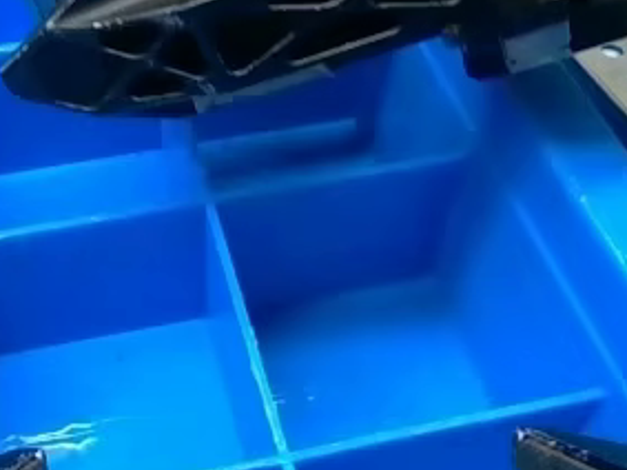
[request] Can you estimate how far the surface at <313, 213> is from the surface at <492, 424>? Measure in inches. Say it as you would aloud.
[reply] two inches
[request] In this picture, how far from the camera is the surface at <176, 280>? Measure in inches. Say it as you would aloud.
[reply] seven inches
[request] The surface at <619, 211>: more than 3 inches from the lens or not? Reply YES or NO.
[reply] YES
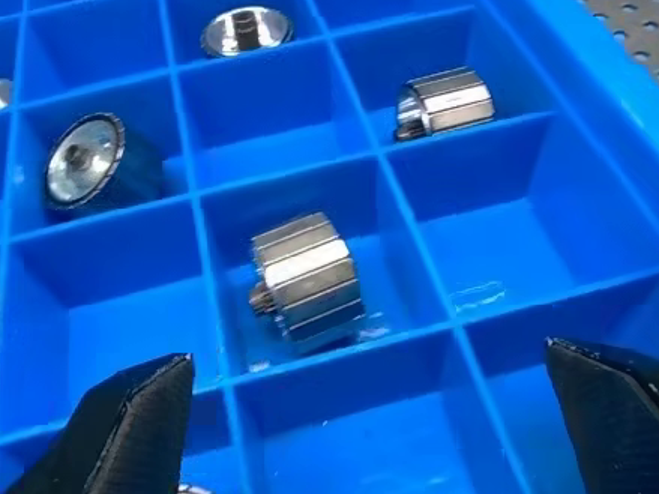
[request] Can you estimate how far the surface at <475, 164> is from the surface at <482, 247>? Measure in inches. Say it as you would aloud.
[reply] one inch
[request] In this picture, how far from the camera is the surface at <419, 364>? Measure in inches. Say it as you would aloud.
[reply] six inches
[request] The surface at <545, 221>: more than 11 inches from the lens or not? Reply YES or NO.
[reply] NO
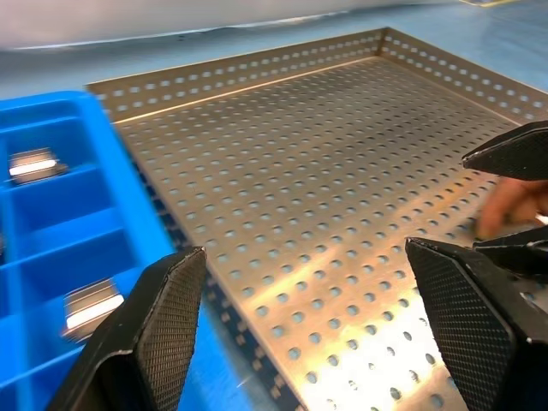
[request] Can you estimate how far the surface at <23, 163> is from the surface at <316, 241>? Measure in inches. Say it as you would aloud.
[reply] eight inches
[request] In this picture, how far from the camera is the surface at <316, 241>? Measure in inches. Say it as you would aloud.
[reply] nine inches
[request] The surface at <311, 365>: more than 5 inches from the lens or not? Reply YES or NO.
[reply] YES
